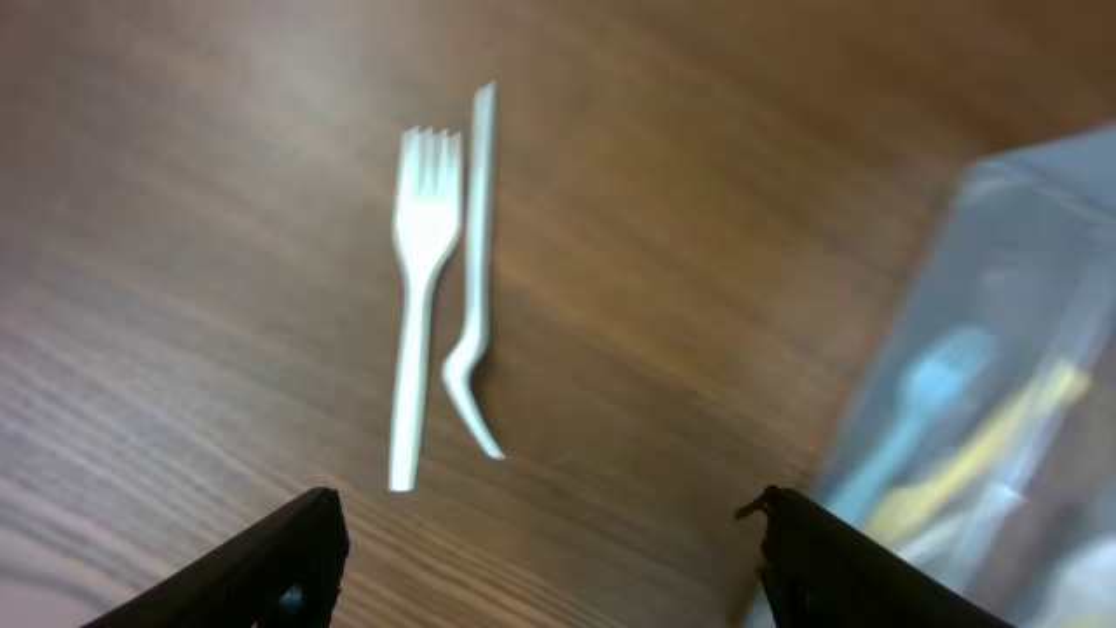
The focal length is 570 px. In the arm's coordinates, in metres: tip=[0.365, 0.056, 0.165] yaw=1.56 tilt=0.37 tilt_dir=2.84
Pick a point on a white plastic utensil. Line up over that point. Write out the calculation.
White plastic utensil: at (471, 348)
Going straight down, the gripper lands at: (515, 346)
Gap right in the image ≈ -0.021 m
Gap up in the image ≈ 0.000 m
Image right, in the arm's axes = (cos(yaw), sin(yaw)) = (cos(1.56), sin(1.56)) = (0.011, 1.000)
Image up, in the arm's axes = (-sin(yaw), cos(yaw)) = (-1.000, 0.011)
Move = gap right × image right + gap up × image up = -0.021 × (0.011, 1.000) + 0.000 × (-1.000, 0.011) = (0.000, -0.021) m
Target = tip + move = (0.365, 0.056) + (0.000, -0.021) = (0.365, 0.035) m
Distance to move = √(0.000² + (-0.021)²) = 0.021 m
Lined up before moving (within 0.02 m)? 0.021 ≥ 0.02, so no
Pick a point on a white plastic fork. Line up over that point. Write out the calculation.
White plastic fork: at (428, 189)
Going straight down, the gripper lands at: (515, 346)
Gap right in the image ≈ -0.040 m
Gap up in the image ≈ 0.073 m
Image right, in the arm's axes = (cos(yaw), sin(yaw)) = (cos(1.56), sin(1.56)) = (0.011, 1.000)
Image up, in the arm's axes = (-sin(yaw), cos(yaw)) = (-1.000, 0.011)
Move = gap right × image right + gap up × image up = -0.040 × (0.011, 1.000) + 0.073 × (-1.000, 0.011) = (-0.073, -0.039) m
Target = tip + move = (0.365, 0.056) + (-0.073, -0.039) = (0.292, 0.017) m
Distance to move = √((-0.073)² + (-0.039)²) = 0.083 m
Lined up before moving (within 0.02 m)? 0.083 ≥ 0.02, so no
